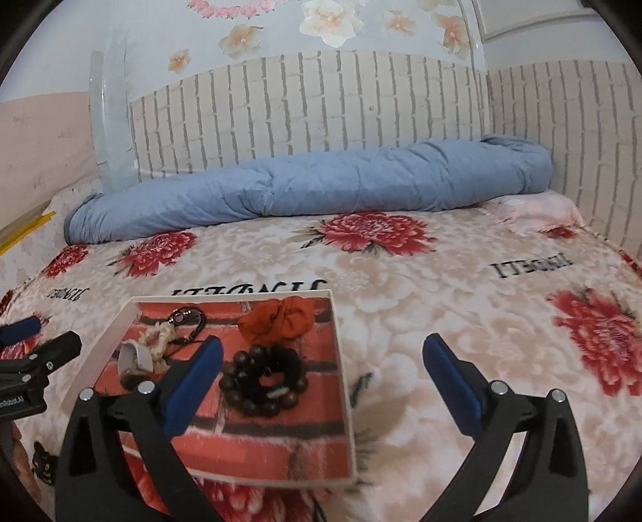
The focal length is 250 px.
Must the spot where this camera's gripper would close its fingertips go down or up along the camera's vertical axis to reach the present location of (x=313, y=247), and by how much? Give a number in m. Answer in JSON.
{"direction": "up", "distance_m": 0.069}

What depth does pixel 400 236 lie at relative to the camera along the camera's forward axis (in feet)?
1.712

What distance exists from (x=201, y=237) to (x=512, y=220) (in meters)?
0.880

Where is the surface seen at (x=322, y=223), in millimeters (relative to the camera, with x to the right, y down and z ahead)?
(0, -101, 628)

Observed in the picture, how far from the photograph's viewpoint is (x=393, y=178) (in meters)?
0.646

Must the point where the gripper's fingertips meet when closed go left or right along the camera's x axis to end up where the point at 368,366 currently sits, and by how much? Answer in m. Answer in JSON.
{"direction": "right", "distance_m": 0.050}

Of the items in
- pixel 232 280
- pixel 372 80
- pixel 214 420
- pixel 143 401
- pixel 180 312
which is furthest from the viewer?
pixel 372 80

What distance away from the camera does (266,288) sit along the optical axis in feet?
1.275

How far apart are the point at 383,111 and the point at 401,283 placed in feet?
2.981

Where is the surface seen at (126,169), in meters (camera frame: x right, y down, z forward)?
(-1.034, -0.498, 0.937)

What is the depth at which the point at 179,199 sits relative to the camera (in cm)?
65.9

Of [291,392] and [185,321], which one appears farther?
[185,321]

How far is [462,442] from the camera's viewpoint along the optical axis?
0.148 meters

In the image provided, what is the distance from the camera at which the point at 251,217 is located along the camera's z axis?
70.0 cm

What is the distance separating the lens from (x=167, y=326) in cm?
25.5

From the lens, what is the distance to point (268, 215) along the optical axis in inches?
27.94

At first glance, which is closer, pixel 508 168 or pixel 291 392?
pixel 291 392

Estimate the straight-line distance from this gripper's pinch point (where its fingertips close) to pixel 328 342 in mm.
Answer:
165

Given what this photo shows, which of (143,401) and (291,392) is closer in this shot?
(143,401)

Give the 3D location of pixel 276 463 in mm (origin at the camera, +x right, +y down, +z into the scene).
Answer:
(-38, 169, 155)

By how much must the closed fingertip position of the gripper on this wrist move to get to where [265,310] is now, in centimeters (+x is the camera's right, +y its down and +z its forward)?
(-6.0, 1.2, 12.0)

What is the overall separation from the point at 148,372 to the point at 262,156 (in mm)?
1000

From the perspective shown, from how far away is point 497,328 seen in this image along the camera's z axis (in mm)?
257

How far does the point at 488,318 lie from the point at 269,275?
13.91 inches

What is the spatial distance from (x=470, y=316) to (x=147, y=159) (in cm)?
140.4

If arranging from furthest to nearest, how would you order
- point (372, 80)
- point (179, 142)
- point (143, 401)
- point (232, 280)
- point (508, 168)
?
point (179, 142) → point (372, 80) → point (508, 168) → point (232, 280) → point (143, 401)

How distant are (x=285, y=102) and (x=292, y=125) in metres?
0.110
